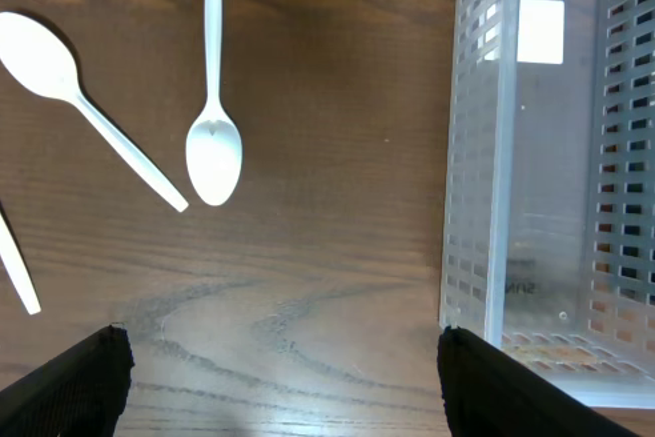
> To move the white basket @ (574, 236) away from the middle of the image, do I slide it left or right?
right
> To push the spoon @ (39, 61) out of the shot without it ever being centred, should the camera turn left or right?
right
